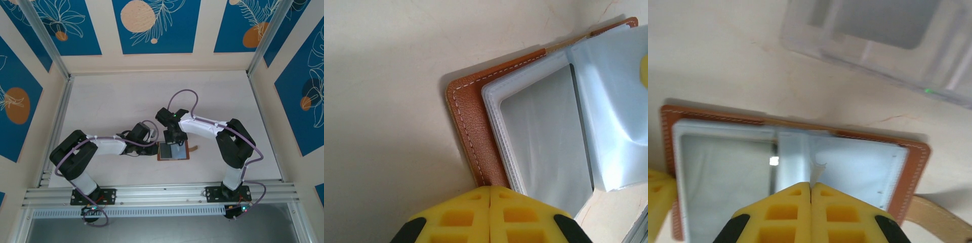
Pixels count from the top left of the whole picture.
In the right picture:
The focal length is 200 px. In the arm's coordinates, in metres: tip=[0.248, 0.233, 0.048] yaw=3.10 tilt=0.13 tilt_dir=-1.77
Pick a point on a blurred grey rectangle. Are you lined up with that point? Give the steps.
Blurred grey rectangle: pixel (876, 17)
Where the gripper would land: (811, 170)
Offset right in the picture ≈ 0.033 m
Offset up in the picture ≈ 0.079 m
Picture right, in the arm's axes = (cos(yaw), sin(yaw)) = (cos(3.10), sin(3.10)) = (-0.999, 0.042)
Picture up, in the arm's axes = (-sin(yaw), cos(yaw)) = (-0.042, -0.999)
Move = offset right × picture right + offset up × picture up = 0.033 × (-0.999, 0.042) + 0.079 × (-0.042, -0.999) = (-0.036, -0.078) m
Goal = tip + move = (0.248, 0.233) + (-0.036, -0.078) = (0.212, 0.155) m
Length of the move = √((-0.036)² + (-0.078)²) = 0.086 m
Lined up (within 0.02 m)? 0.086 ≥ 0.02, so no
